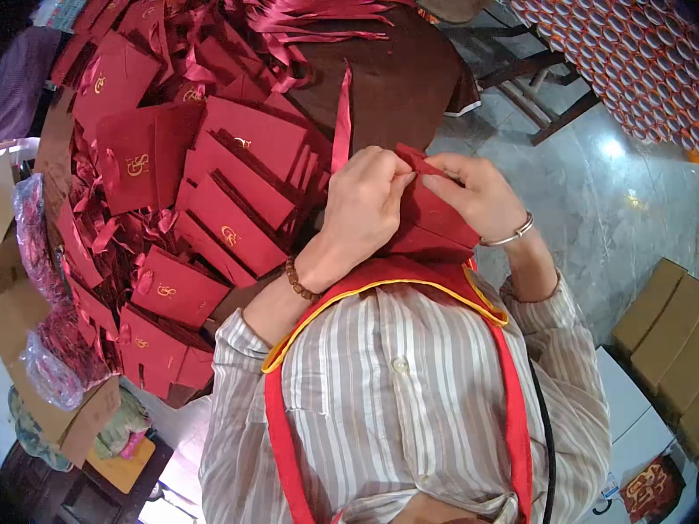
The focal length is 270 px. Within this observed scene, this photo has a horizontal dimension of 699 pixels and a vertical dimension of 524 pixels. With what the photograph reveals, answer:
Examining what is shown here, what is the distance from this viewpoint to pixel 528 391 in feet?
0.497

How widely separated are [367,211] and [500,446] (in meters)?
0.199

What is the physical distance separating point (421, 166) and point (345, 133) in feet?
0.388

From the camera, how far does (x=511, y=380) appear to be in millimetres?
150

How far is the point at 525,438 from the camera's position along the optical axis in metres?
0.120

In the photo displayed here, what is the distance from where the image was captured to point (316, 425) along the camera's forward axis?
14.6 centimetres

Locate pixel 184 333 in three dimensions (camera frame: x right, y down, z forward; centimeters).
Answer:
(-28.9, 12.3, 39.4)

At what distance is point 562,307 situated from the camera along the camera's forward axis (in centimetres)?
22.2

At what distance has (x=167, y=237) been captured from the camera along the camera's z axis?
0.342 m

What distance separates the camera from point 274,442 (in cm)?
15.5

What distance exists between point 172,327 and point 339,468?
40.2 cm

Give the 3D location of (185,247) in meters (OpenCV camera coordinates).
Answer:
(-0.248, -0.023, 0.350)

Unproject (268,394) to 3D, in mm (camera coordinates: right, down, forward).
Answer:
(-64, 103, 185)

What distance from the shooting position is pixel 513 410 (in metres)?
0.133

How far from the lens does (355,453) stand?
0.131 m
